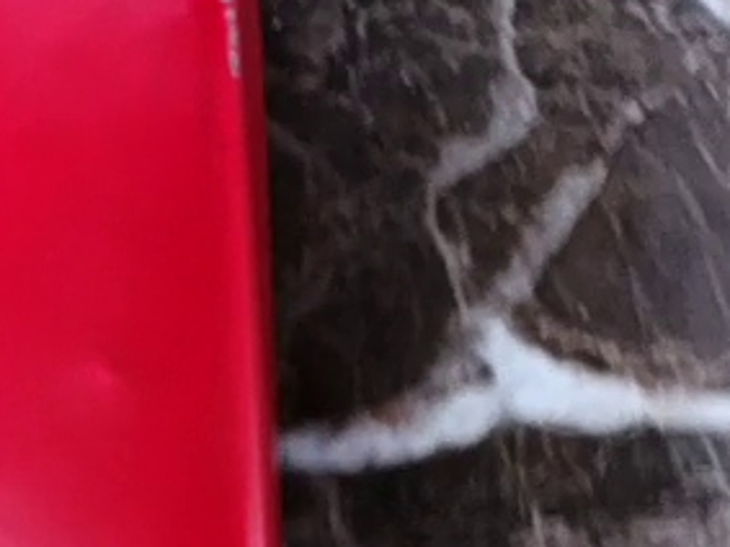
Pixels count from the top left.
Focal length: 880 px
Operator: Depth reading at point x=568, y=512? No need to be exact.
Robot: about 92 mm
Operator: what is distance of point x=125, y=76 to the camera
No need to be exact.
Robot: about 88 mm
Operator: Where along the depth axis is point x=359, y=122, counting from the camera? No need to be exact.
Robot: about 92 mm
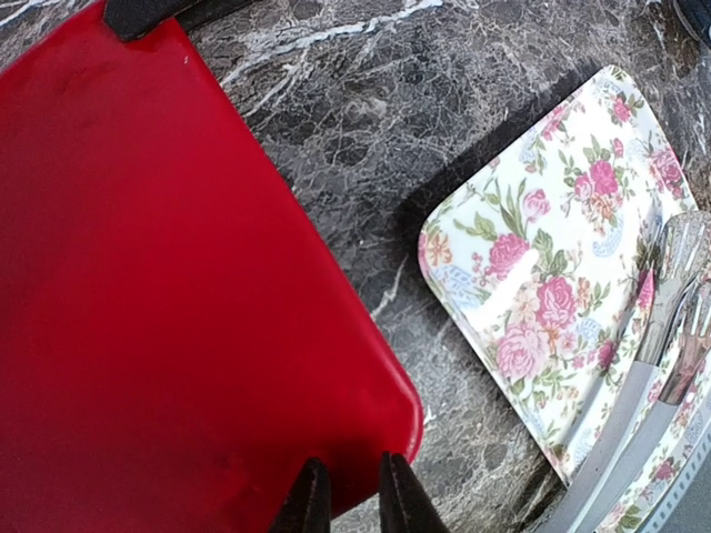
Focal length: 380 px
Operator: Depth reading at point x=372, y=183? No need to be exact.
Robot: about 170 mm
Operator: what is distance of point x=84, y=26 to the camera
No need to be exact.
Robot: about 88 mm
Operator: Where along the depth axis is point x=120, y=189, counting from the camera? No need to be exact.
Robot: about 93 mm
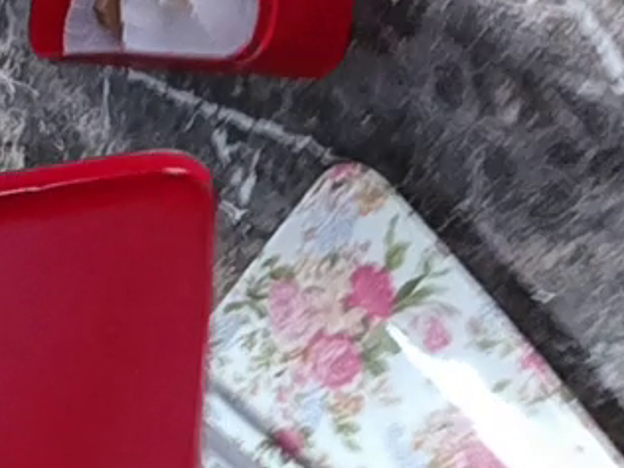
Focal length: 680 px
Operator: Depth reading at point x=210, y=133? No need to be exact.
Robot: about 354 mm
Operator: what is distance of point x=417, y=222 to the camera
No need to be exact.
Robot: about 268 mm
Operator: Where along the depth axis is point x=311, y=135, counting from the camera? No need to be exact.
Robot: about 315 mm
